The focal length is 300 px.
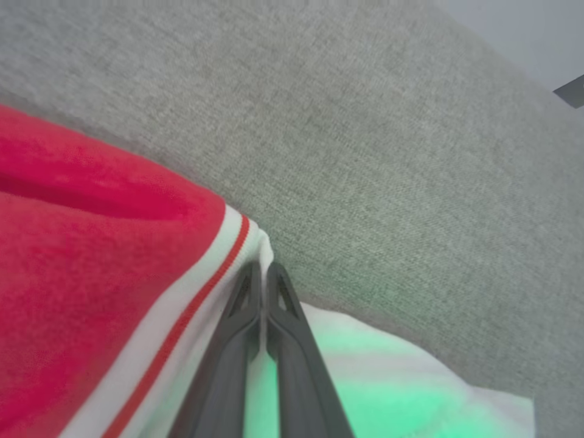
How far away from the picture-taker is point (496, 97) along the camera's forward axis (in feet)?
0.500

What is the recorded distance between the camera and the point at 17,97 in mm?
81

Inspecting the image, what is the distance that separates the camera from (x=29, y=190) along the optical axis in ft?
0.244

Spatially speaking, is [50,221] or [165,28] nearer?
[50,221]

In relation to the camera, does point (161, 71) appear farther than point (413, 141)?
No

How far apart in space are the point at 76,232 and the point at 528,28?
0.394 meters

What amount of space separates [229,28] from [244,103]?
3.1cm

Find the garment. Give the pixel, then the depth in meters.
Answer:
[22, 274], 0.068 meters

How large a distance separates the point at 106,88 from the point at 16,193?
4.2 cm

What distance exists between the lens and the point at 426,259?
0.119 m

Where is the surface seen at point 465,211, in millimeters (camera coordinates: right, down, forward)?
(70, -3, 130)

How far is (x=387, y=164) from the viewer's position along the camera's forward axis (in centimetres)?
12.1

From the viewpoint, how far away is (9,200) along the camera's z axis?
71 millimetres

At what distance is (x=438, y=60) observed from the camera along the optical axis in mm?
145

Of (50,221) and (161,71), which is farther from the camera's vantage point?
(161,71)

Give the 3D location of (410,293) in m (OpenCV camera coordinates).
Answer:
(0.042, 0.027, 0.114)

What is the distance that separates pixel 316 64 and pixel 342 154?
0.038 m

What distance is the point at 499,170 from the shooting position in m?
0.142
